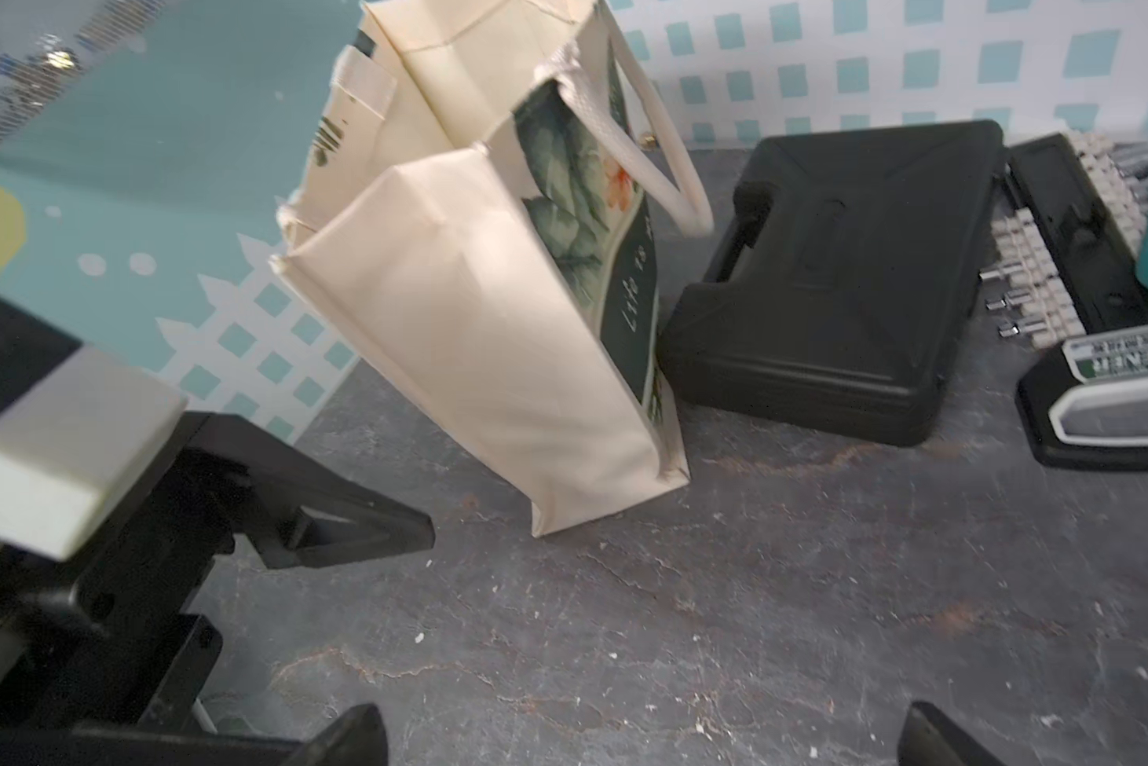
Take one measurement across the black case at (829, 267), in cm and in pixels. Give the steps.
Actual size ≈ 22.8 cm
Endpoints: (796, 423), (859, 131)
Size in the image = √((859 − 796)² + (423 − 131)²) = 299 px
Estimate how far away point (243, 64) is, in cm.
57.3
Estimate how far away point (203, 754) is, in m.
0.130
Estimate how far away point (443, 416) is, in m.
0.304
